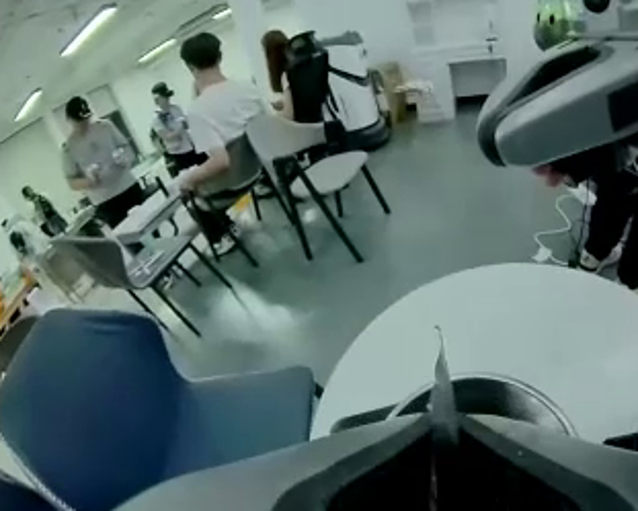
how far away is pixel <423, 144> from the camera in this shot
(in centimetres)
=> 284.9
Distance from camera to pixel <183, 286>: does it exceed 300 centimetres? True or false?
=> false
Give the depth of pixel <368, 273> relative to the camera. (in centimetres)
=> 173.6
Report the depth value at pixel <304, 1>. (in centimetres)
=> 351.9
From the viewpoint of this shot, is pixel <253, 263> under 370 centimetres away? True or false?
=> true
